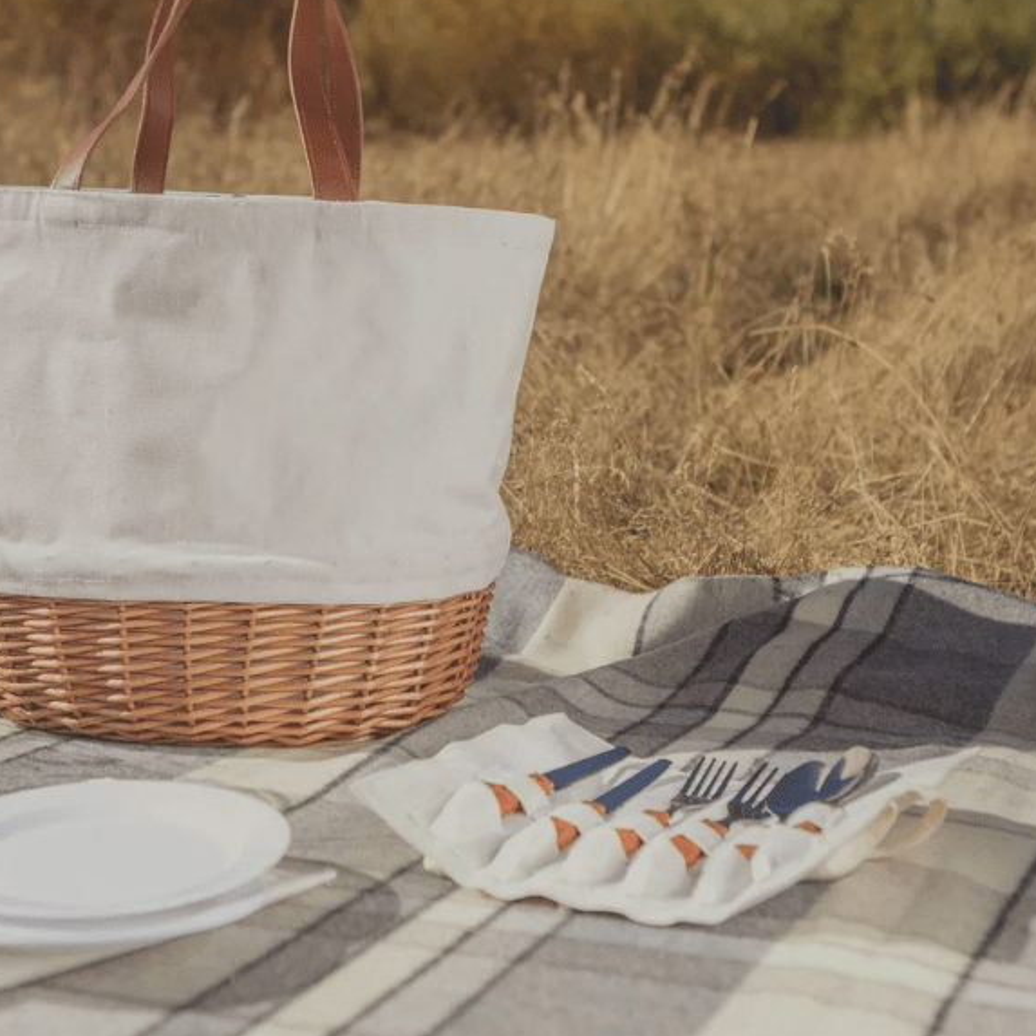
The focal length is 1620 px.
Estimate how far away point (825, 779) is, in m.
1.027
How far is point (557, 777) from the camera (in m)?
1.061
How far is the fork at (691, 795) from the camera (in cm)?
106.3
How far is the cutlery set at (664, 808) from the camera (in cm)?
97.5
